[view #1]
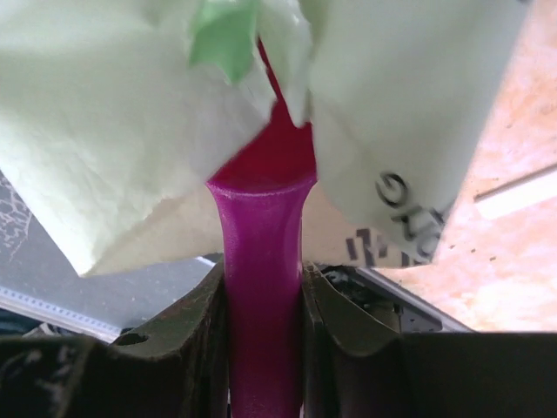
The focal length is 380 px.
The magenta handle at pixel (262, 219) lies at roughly 0.10 meters from the camera.
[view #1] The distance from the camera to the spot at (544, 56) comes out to 0.20 meters.
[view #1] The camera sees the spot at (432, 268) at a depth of 0.39 meters.
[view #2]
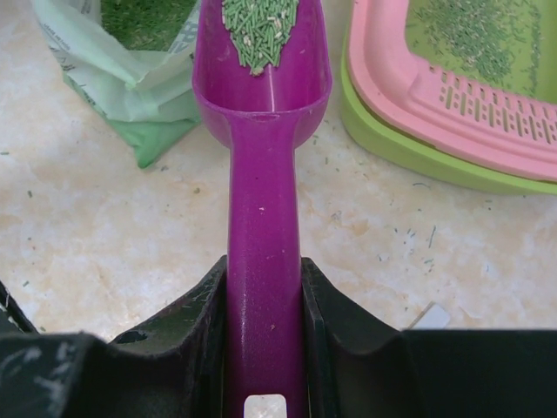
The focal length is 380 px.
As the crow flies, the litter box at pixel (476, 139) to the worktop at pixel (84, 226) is 0.34 meters.
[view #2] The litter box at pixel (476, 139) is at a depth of 0.30 meters.
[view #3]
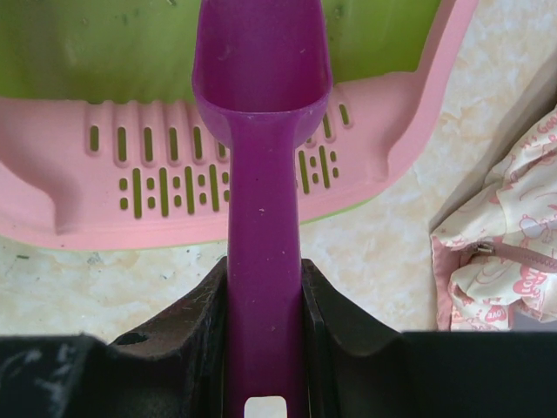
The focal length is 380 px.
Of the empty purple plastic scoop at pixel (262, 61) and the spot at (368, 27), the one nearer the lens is the empty purple plastic scoop at pixel (262, 61).
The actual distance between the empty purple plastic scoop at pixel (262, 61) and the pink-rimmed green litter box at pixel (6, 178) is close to 0.12 meters.
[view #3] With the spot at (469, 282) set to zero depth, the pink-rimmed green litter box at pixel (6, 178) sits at -0.24 meters.
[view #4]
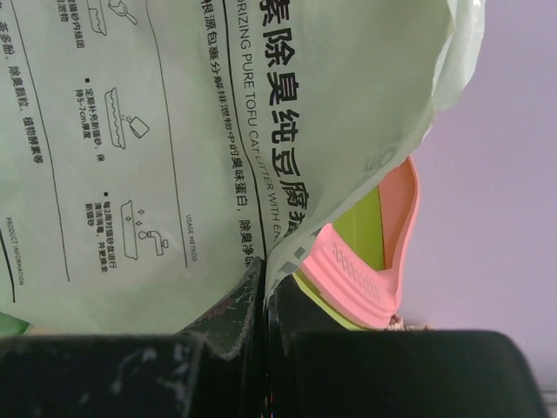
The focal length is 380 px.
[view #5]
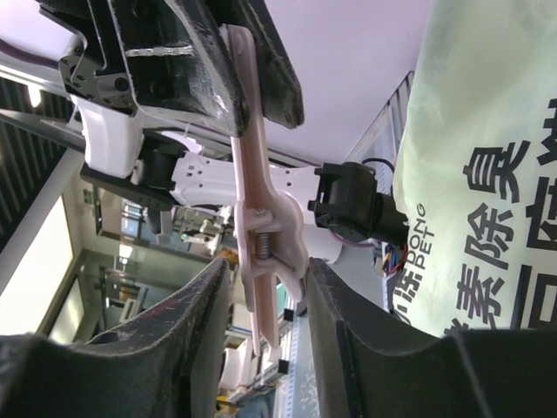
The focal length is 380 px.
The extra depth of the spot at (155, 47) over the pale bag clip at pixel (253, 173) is 0.03 meters.
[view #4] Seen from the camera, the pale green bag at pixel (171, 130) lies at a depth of 0.17 meters.
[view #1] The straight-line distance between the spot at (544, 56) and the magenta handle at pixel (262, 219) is 0.20 meters.
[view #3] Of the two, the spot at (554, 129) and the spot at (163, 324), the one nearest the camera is the spot at (163, 324).
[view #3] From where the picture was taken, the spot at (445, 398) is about 0.03 meters away.
